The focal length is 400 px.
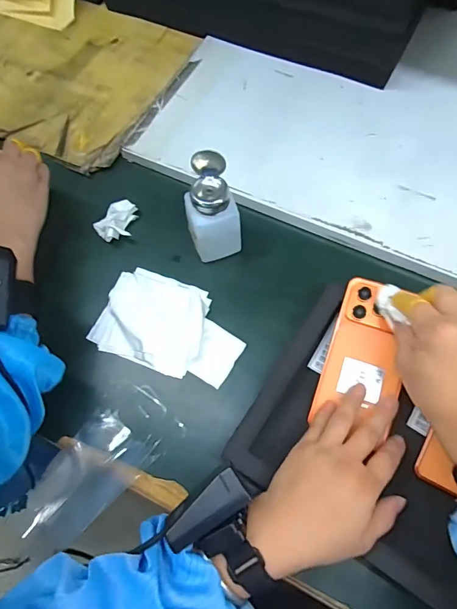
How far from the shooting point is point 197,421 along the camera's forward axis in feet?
1.36

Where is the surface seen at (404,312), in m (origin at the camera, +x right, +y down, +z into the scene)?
(0.160, 0.007, 0.364)

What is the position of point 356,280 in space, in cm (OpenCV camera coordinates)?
(13.1, -2.5, 41.3)

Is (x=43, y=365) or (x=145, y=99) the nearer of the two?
(x=43, y=365)

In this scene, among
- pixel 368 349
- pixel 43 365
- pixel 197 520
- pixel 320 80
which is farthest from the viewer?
pixel 320 80

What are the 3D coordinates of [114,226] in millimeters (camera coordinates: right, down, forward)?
(-133, -91, 468)

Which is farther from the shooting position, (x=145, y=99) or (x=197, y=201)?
(x=145, y=99)

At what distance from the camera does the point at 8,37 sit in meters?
0.58

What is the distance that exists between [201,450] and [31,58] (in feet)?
1.89

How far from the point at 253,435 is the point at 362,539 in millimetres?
120

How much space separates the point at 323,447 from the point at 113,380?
0.22 metres

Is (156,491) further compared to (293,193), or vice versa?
(293,193)

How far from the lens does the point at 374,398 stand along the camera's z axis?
38.8 centimetres

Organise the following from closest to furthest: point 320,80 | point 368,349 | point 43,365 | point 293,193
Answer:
point 43,365, point 368,349, point 293,193, point 320,80

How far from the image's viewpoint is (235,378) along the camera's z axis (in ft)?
1.41

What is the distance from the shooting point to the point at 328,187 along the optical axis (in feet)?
1.61

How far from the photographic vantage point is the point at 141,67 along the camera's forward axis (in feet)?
1.86

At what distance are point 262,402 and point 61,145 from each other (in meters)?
0.41

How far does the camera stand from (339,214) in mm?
474

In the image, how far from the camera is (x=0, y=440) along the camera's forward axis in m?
0.32

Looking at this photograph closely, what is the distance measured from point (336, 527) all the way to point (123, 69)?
0.61m

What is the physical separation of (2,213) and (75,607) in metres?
0.33

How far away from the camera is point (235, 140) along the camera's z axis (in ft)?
1.70
